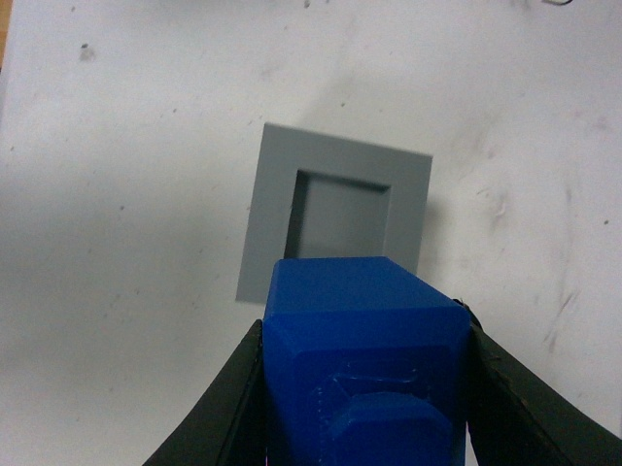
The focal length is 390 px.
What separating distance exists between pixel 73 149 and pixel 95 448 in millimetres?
199

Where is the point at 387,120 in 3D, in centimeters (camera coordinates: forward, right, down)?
(28.4, 5.6, -8.6)

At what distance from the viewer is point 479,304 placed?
11.39 inches

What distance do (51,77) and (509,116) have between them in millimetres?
330

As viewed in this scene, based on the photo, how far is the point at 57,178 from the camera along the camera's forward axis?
25.4 cm

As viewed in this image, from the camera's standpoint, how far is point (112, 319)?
25.5cm

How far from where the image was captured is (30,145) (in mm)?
253

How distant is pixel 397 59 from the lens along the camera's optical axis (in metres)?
0.288

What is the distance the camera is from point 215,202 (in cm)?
26.6

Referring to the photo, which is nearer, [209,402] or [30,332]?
[209,402]

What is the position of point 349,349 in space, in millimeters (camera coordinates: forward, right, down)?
(74, 7, 22)

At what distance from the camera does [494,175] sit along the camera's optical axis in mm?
294

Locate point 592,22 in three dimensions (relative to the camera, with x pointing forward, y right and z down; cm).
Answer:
(30.9, 22.6, -17.3)

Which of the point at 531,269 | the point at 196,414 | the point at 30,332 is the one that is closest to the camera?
the point at 196,414

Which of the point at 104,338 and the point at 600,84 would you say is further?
the point at 600,84

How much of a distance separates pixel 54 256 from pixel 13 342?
60 mm

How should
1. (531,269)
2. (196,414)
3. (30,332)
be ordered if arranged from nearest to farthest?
1. (196,414)
2. (30,332)
3. (531,269)

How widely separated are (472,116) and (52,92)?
298 millimetres

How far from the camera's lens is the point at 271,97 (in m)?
0.274

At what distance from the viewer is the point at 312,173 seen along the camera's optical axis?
0.196 metres

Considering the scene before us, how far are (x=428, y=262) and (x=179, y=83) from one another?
218 mm
